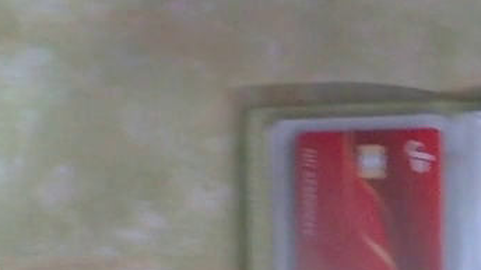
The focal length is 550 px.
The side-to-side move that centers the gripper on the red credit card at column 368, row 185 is 3 cm right.
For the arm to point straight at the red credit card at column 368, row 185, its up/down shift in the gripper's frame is 5 cm down.
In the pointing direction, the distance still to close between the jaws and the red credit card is 7 cm.
